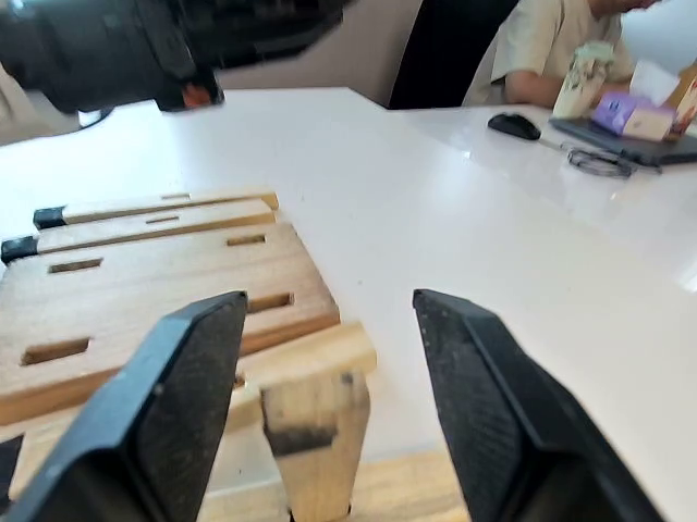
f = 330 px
- extra depth of the surface at 562,110 over the surface at 44,65: 65.3 cm.
- the surface at 321,442 depth estimate: 8.1 cm.
- closest between the surface at 168,212 and the surface at 475,344: The surface at 475,344.
- viewer distance to the surface at 205,90: 17.8 cm.
- viewer distance to the surface at 436,339: 8.9 cm.
- Distance (the surface at 436,339, the surface at 475,344): 2.2 cm.
